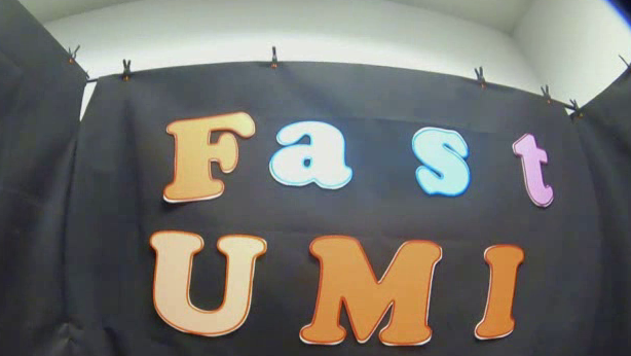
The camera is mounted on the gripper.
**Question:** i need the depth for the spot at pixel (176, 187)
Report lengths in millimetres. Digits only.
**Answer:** 953

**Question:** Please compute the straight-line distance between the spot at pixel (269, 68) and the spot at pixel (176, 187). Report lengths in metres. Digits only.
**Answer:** 0.647

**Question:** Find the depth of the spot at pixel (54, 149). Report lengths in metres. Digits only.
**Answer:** 0.840

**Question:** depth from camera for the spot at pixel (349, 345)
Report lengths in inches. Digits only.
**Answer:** 29.9

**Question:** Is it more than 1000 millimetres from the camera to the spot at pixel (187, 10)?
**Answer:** yes

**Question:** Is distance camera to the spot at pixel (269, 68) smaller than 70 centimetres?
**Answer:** no

